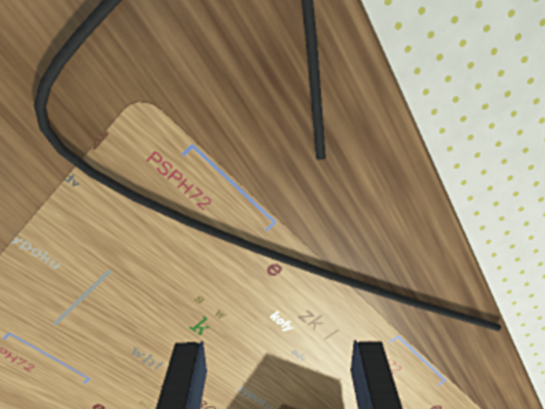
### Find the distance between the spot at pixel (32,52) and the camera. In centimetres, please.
The camera is 19.8cm from the spot at pixel (32,52).

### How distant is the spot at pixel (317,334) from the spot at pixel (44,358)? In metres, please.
Roughly 0.186m.

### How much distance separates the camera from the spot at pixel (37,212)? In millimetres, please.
It's roughly 231mm from the lens.

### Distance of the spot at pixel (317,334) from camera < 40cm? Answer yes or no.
yes

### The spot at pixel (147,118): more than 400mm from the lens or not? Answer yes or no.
no

